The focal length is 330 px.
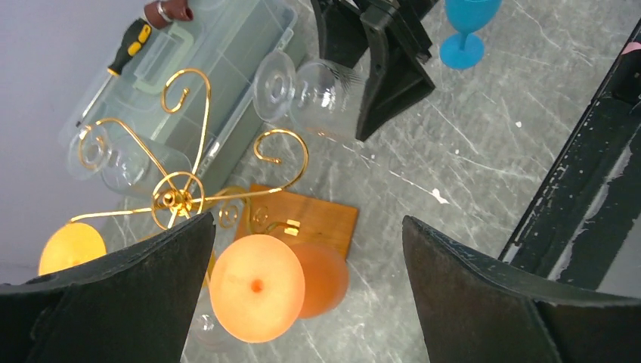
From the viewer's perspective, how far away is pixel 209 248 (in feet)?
0.48

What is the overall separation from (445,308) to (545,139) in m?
0.54

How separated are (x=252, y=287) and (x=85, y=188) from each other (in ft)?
2.00

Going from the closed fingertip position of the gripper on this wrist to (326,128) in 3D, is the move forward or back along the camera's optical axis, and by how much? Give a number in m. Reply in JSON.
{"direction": "forward", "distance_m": 0.134}

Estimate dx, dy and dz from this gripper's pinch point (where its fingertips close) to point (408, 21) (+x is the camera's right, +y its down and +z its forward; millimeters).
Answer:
(65, -125, 66)

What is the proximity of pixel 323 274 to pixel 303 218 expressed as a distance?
26.8cm

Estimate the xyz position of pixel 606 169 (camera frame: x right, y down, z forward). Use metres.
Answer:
(0.430, -0.021, 0.483)

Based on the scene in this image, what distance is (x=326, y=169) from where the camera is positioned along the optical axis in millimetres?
611

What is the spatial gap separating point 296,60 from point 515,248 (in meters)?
0.51

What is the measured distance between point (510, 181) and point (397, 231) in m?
0.20

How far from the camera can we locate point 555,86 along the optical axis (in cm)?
53.2

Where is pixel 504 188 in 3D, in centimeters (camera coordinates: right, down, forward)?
(29.6, 0.8, 51.8)

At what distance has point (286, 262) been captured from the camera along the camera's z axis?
23.6cm

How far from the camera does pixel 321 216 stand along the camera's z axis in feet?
1.88

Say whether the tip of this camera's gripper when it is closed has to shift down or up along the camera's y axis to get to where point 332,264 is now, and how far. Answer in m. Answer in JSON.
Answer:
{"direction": "down", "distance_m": 0.067}

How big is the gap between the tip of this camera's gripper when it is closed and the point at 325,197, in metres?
0.45

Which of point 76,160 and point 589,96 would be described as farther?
point 589,96

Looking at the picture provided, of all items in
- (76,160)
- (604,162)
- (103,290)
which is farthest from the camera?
(604,162)

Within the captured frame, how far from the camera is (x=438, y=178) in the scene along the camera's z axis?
0.55m

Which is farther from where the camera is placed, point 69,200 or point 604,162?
point 69,200

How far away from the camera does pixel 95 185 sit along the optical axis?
676 mm

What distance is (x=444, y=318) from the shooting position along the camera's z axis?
0.323 ft

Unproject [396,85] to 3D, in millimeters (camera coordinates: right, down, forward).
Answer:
(62, -79, 261)

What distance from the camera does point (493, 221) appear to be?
1.681 ft

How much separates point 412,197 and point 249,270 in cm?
37.9

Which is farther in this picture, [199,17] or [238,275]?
[199,17]

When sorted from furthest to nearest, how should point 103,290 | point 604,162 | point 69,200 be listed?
point 69,200 > point 604,162 > point 103,290
